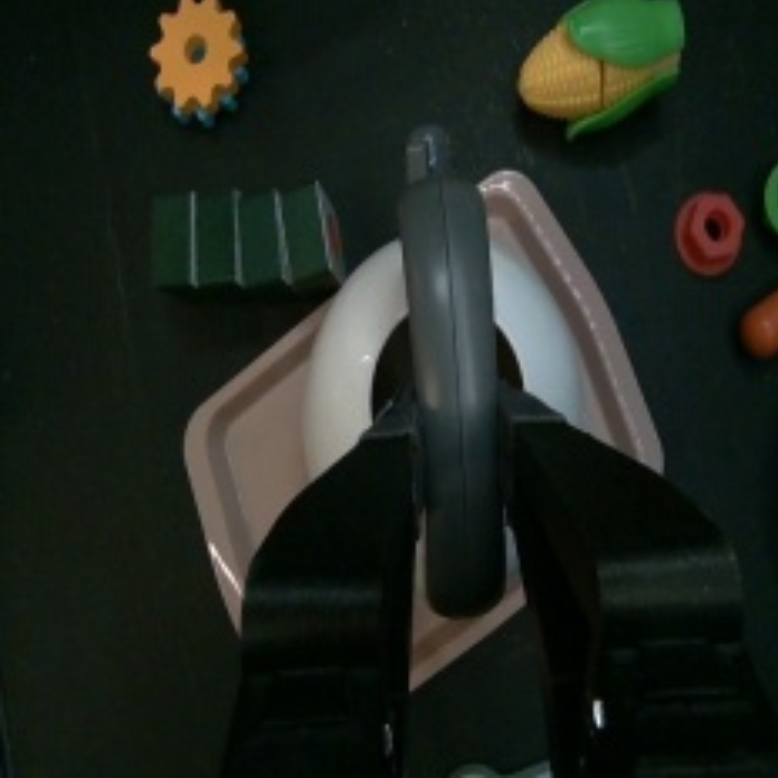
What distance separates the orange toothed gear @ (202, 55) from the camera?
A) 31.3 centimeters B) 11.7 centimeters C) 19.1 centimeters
A
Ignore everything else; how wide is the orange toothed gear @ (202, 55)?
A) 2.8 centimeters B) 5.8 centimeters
B
